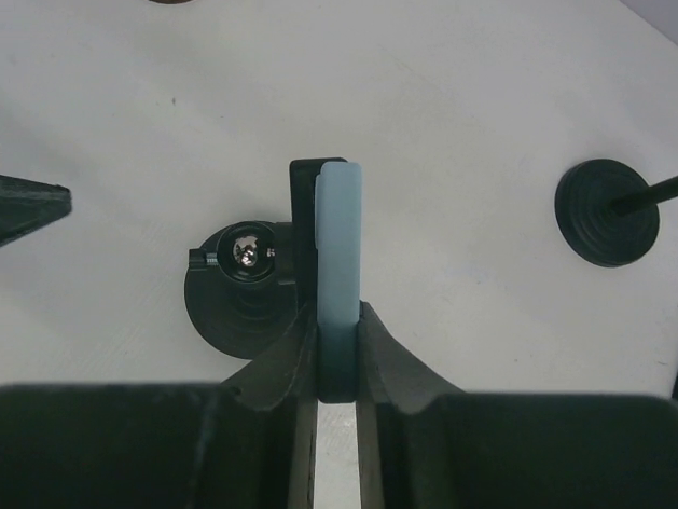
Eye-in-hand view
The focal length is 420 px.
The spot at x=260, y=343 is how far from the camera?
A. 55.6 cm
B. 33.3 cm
B
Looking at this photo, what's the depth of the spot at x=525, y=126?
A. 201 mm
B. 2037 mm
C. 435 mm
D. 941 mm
C
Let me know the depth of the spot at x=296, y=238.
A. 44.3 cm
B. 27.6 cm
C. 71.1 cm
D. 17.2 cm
D
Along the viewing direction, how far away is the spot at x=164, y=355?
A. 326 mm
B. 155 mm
A
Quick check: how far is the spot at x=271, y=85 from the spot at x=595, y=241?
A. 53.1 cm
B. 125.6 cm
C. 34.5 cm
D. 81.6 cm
C
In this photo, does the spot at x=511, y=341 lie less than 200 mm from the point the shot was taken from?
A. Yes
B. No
B
